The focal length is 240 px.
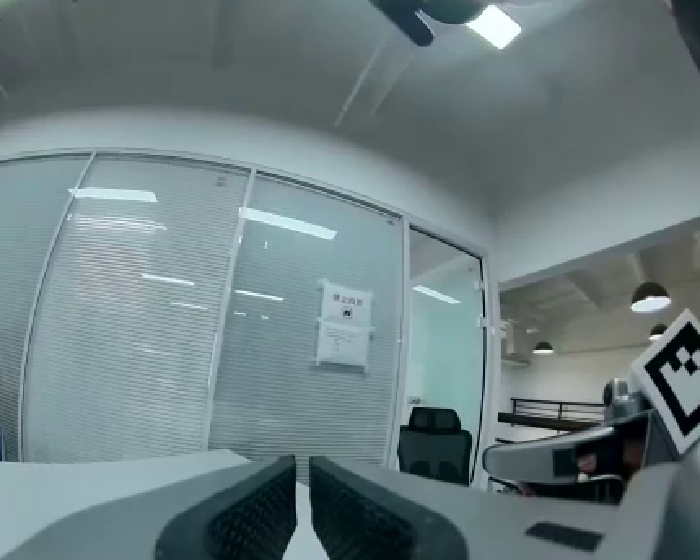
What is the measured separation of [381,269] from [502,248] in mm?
1566

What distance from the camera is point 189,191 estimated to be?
135.1 cm

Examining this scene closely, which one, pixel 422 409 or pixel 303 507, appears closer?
pixel 303 507

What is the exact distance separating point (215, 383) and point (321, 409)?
0.62 meters

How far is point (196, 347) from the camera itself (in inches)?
42.28

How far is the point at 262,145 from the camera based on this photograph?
5.618ft

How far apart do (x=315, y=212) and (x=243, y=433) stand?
1454mm

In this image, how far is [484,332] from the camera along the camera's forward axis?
2164mm

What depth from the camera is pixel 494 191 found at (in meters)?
2.86

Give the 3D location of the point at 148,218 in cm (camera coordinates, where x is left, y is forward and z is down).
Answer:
(116.2, 118.2, -42.6)

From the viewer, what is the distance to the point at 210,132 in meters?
1.58

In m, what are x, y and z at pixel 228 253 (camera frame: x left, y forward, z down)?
(0.691, 1.325, -0.177)

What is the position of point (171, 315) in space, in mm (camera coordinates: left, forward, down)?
(932, 1073, 152)

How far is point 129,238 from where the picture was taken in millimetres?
1094

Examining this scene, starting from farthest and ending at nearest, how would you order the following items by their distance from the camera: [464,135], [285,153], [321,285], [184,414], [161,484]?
[464,135], [285,153], [321,285], [184,414], [161,484]

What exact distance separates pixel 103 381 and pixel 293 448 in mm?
1112

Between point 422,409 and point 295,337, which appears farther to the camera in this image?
point 422,409

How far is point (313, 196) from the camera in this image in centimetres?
172.5

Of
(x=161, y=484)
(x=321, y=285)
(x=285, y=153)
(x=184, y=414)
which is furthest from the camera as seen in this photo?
(x=285, y=153)

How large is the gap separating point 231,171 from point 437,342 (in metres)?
1.95

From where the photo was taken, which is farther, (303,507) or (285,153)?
(285,153)

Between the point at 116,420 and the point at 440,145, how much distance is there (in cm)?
361.5

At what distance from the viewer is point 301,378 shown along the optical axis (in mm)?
1273
